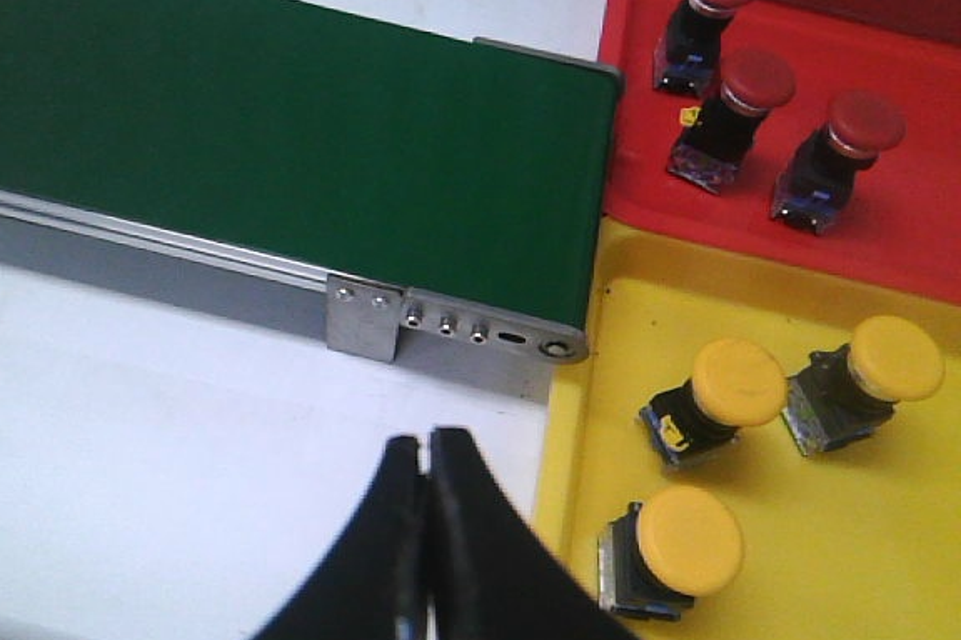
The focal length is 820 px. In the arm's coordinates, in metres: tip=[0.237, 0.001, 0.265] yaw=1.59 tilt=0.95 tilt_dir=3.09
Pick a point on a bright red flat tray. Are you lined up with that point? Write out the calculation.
Bright red flat tray: pixel (911, 235)
Where the gripper would land if lowered straight down: below the image
Error right in the image: about 0.292 m
Error up in the image: about 0.236 m
Image right, in the arm's axes = (cos(yaw), sin(yaw)) = (cos(1.59), sin(1.59)) = (-0.019, 1.000)
Image up, in the arm's axes = (-sin(yaw), cos(yaw)) = (-1.000, -0.019)
Move = error right * image right + error up * image up = 0.292 * (-0.019, 1.000) + 0.236 * (-1.000, -0.019) = (-0.242, 0.288) m
Target = tip + move = (0.237, 0.001) + (-0.242, 0.288) = (-0.005, 0.289) m
Distance to move = sqrt((-0.242)^2 + 0.288^2) = 0.376 m
Lined up (within 0.02 m)? 0.376 >= 0.02, so no
